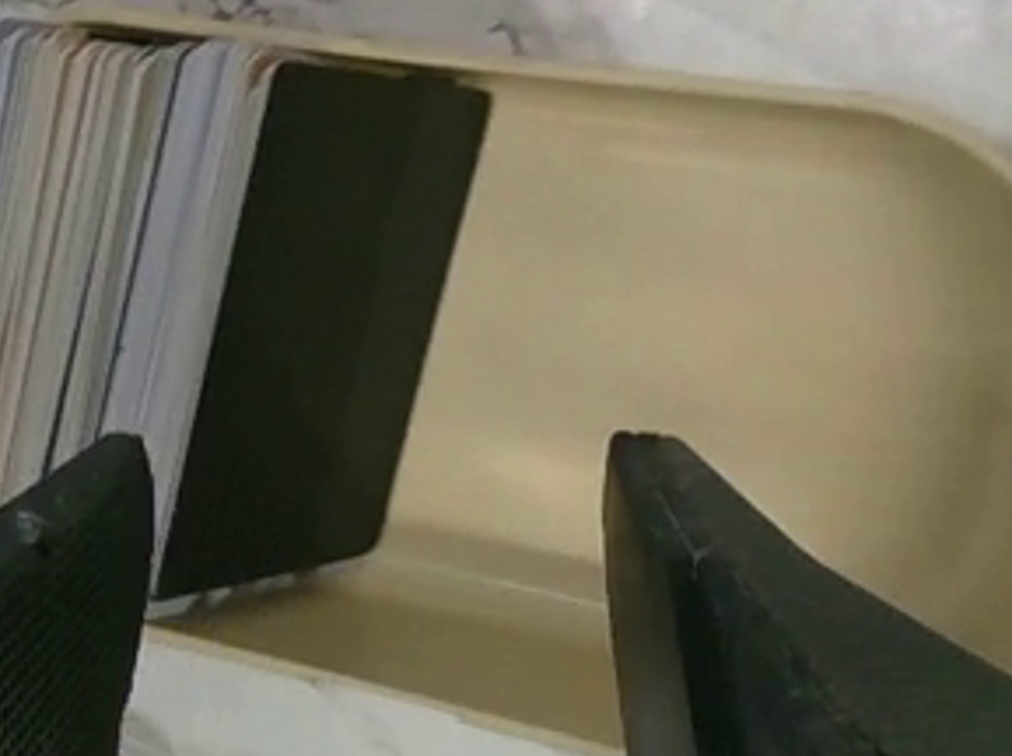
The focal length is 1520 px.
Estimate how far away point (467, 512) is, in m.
0.274
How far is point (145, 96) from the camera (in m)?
0.222
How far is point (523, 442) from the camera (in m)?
0.268
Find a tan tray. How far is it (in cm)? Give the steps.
Location: (761, 274)
Edges: (530, 729), (607, 72)
Size in the image = √((607 - 530)² + (729 - 72)²) = 661 px
Real size ≈ 11.0 cm
Depth = focal length × real size / size in the image = 1520 × 11.0 / 661 = 25.3 cm
